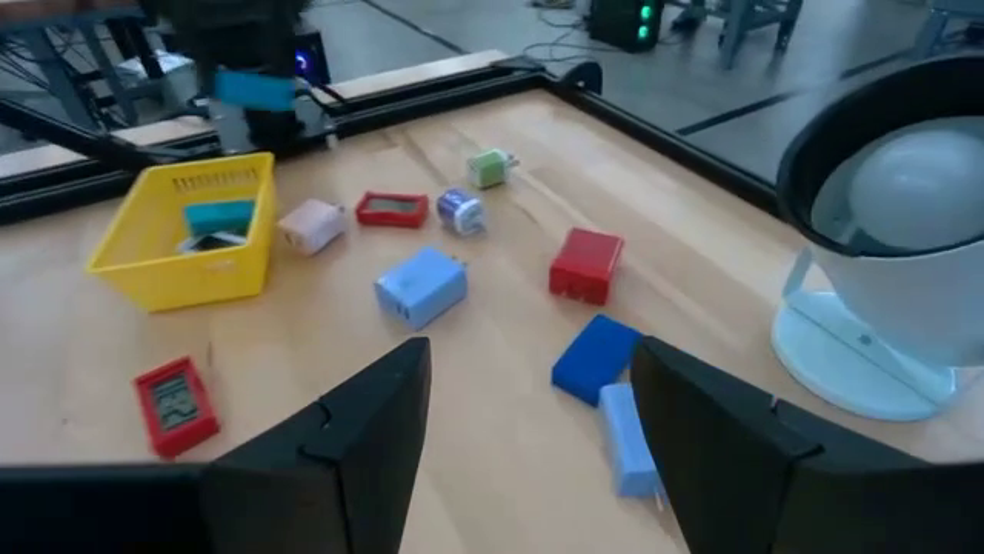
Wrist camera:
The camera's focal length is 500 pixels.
Operator: In OpenGL-style texture coordinates with v = 0 at the bottom of the image, which has the greater v, the red block near (x=581, y=268) or the light blue block near (x=634, y=467)?
A. the light blue block
B. the red block
Robot: B
Operator: A scan reads the image's pixels row by row starting from the bottom. Which does it reach first, the red block near (x=581, y=268) or the light blue block near (x=634, y=467)?
A. the light blue block
B. the red block
Robot: A
